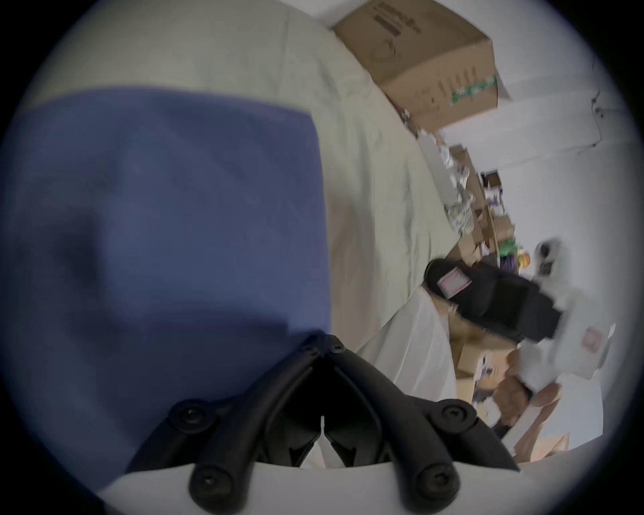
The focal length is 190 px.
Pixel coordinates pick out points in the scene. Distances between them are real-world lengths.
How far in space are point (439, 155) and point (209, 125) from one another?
728mm

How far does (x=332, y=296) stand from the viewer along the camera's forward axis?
15.1 centimetres

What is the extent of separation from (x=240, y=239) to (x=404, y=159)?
402 millimetres

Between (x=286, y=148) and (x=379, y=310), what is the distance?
18.5 cm

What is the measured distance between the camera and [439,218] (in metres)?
0.480

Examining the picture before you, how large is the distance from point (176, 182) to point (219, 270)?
2.31 inches

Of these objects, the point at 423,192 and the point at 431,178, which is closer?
the point at 423,192

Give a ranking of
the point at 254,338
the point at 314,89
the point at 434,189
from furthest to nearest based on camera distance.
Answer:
1. the point at 434,189
2. the point at 314,89
3. the point at 254,338

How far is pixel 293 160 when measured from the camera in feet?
0.474

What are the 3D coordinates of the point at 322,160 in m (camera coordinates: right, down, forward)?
(0.000, -0.094, 0.168)

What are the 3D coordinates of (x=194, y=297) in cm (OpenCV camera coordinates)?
(-6.6, 2.0, 8.3)

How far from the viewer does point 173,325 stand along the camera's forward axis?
74 mm

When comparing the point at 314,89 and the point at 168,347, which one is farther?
the point at 314,89

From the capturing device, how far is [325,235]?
15.3 centimetres

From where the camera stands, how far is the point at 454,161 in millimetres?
585

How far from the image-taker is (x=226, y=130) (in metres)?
0.107

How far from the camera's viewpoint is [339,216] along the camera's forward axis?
0.169 meters

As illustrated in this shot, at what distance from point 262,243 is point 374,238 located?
0.422ft

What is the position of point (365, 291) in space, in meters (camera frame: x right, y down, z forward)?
(0.042, 0.033, 0.183)

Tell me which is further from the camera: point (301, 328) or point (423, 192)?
point (423, 192)

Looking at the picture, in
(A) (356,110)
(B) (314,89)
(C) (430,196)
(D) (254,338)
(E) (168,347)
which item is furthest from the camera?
(C) (430,196)

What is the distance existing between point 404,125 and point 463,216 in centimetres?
41.5

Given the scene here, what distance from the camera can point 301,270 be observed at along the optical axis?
0.131 m
